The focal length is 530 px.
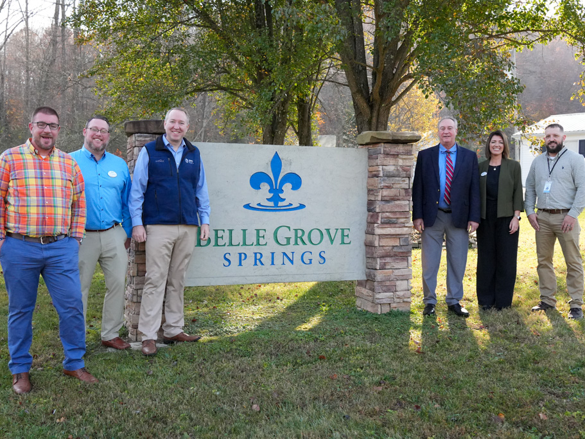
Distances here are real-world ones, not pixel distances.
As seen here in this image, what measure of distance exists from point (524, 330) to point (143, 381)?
11.2 feet

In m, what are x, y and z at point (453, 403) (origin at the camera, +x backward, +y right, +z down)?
(-3.46, 1.05, 1.20)

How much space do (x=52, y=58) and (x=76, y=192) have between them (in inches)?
994

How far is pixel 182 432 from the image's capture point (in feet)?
10.3

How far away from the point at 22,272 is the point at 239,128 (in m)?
7.66

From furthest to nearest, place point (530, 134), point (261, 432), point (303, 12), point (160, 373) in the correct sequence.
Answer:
1. point (530, 134)
2. point (303, 12)
3. point (160, 373)
4. point (261, 432)

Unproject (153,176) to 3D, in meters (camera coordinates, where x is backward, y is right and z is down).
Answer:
(-4.40, -1.16, -0.36)

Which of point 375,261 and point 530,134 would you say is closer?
point 375,261

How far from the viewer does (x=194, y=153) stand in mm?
4559

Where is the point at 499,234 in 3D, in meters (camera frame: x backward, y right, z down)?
(-5.62, 2.19, 0.16)

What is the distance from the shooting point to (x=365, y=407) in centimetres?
343

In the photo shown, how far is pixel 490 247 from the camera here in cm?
568

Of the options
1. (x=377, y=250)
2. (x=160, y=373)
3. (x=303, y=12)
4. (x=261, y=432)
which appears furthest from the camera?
(x=303, y=12)

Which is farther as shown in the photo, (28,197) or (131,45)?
(131,45)

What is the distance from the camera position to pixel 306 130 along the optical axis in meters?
11.4

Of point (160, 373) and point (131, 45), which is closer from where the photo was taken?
point (160, 373)

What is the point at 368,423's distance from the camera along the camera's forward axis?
126 inches

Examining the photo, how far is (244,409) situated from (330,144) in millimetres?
18541

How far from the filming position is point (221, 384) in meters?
3.82

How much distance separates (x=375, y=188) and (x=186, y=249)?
2.21m

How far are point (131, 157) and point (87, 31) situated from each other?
314 inches

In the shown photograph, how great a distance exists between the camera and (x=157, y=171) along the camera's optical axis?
14.4 ft

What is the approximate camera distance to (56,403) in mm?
3418
